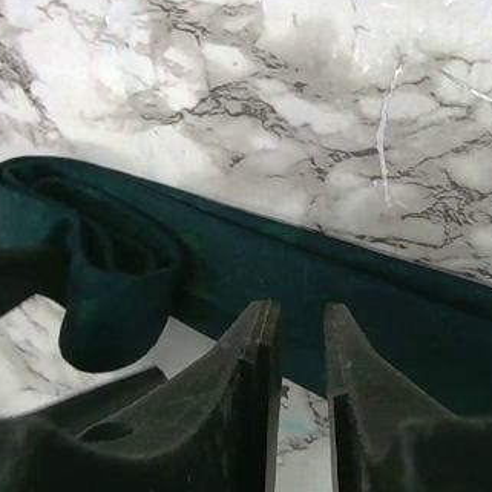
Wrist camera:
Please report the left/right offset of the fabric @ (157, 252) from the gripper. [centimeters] 5.3 to the left
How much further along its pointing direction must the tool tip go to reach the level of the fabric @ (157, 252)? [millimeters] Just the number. 53
